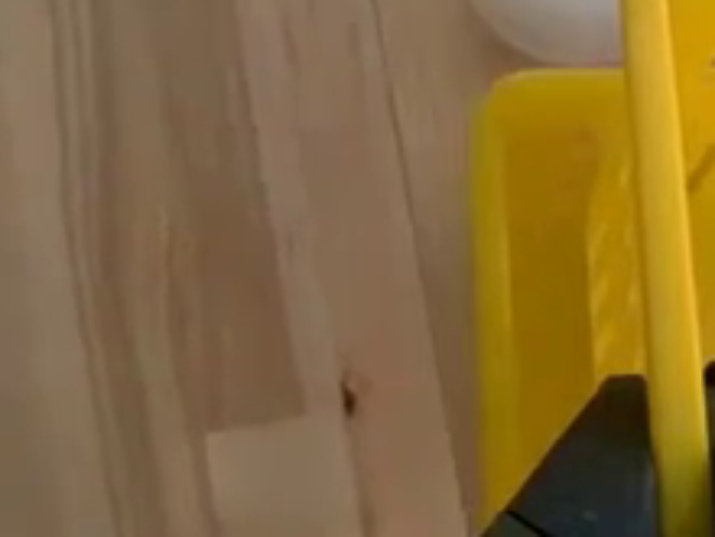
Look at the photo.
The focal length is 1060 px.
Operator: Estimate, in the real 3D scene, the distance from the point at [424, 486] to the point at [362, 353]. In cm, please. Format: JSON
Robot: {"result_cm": 5.0}
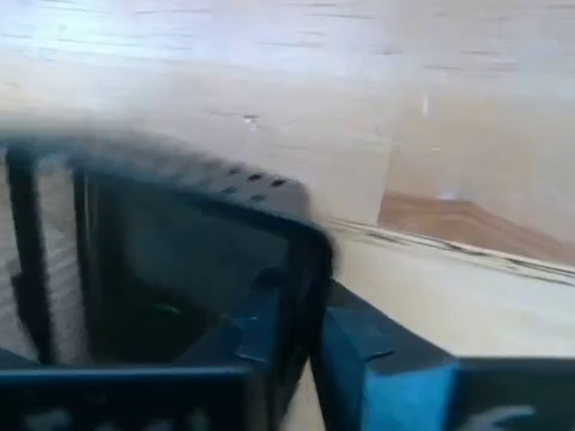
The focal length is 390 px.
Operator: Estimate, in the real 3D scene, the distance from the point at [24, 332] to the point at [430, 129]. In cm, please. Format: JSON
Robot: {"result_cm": 17.4}
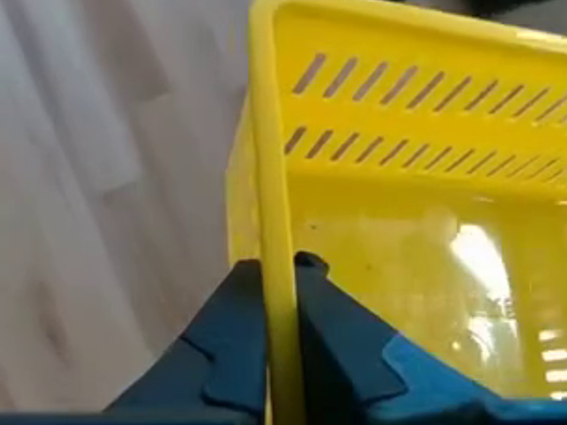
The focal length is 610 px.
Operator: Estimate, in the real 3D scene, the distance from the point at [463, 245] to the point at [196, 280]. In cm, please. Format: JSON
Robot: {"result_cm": 24.7}
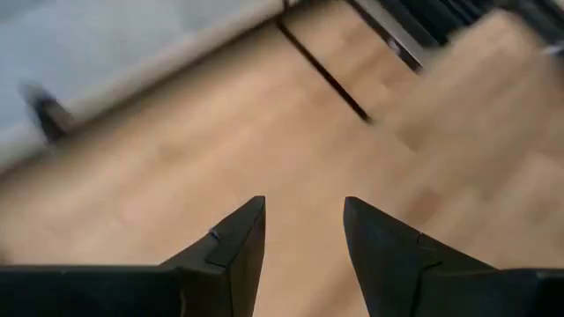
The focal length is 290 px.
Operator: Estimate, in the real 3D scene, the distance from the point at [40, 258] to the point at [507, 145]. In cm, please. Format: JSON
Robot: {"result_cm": 63.9}
